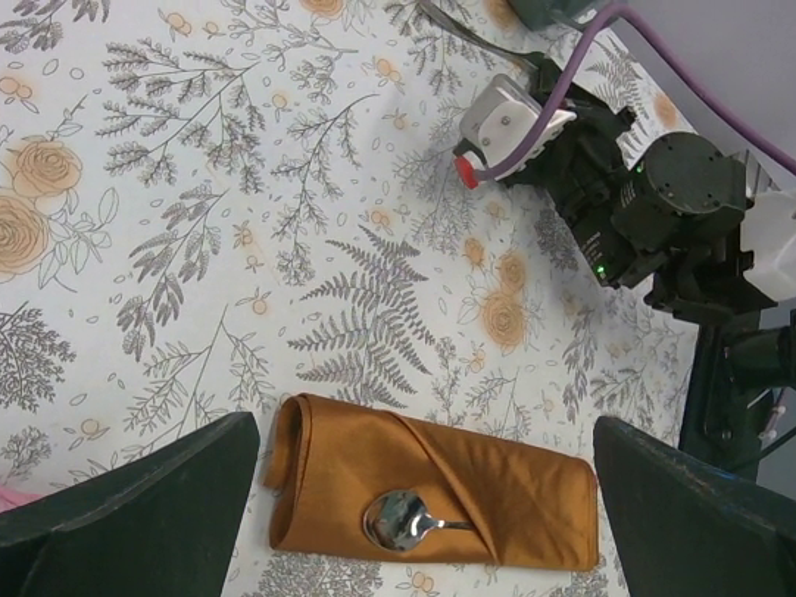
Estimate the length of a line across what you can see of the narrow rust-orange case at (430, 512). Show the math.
True span: about 8.5 cm
Opposite edges: (425, 562), (439, 426)
Apparent span = sqrt((439 - 425)^2 + (562 - 426)^2) = 137 px
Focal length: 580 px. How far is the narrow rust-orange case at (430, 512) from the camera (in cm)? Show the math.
Distance from the camera = focal length * true span / apparent span = 580 * 8.5 / 137 = 36.0 cm
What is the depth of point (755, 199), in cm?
38.8
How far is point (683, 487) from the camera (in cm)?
9.7
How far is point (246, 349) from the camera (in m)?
0.326
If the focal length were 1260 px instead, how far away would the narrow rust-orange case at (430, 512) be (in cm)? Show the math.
Distance from the camera = focal length * true span / apparent span = 1260 * 8.5 / 137 = 78.2 cm
